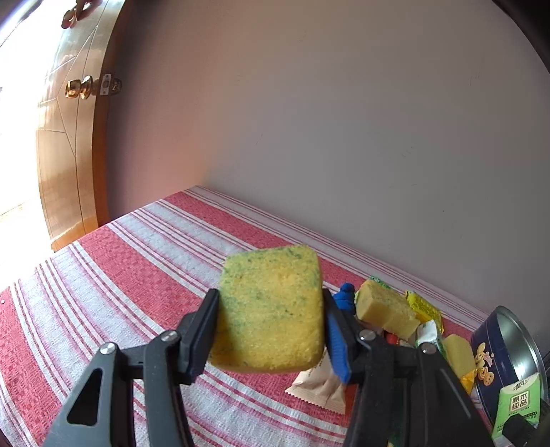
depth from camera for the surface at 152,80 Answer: It's about 0.355 metres away.
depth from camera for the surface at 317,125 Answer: It's about 0.302 metres away.
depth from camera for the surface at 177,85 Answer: It's about 0.345 metres away.
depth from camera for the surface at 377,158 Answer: It's about 0.288 metres away.
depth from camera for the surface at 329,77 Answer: It's about 0.268 metres away.
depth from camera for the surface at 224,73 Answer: It's about 0.312 metres away.
